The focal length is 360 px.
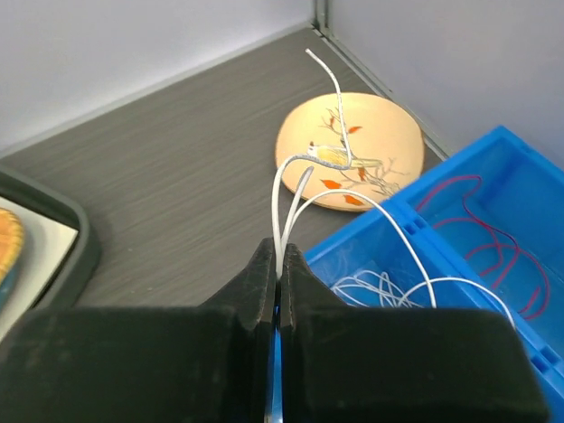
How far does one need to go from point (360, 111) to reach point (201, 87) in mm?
269

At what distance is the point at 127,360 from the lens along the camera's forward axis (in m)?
0.03

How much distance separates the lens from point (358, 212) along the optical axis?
0.45 m

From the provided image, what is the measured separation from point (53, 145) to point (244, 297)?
60.3cm

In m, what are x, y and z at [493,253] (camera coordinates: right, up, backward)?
(0.245, -0.048, -0.403)

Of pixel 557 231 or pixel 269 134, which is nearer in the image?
pixel 557 231

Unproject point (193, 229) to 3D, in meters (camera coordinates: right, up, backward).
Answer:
(-0.114, -0.023, -0.462)

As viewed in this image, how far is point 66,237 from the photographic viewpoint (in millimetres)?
432

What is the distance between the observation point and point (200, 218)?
46.9 centimetres

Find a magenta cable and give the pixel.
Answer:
(497, 237)

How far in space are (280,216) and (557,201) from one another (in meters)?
0.29

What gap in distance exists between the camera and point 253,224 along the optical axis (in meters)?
0.46

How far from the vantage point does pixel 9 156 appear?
0.56 m

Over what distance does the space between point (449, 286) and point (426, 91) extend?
34.1 cm

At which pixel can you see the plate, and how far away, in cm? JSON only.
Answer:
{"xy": [392, 139], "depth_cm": 48.1}

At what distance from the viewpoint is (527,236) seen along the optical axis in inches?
15.22

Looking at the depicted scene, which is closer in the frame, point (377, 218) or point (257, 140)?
point (377, 218)

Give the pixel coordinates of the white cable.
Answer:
(276,211)

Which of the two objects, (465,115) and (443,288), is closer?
(443,288)

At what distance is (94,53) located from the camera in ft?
1.77
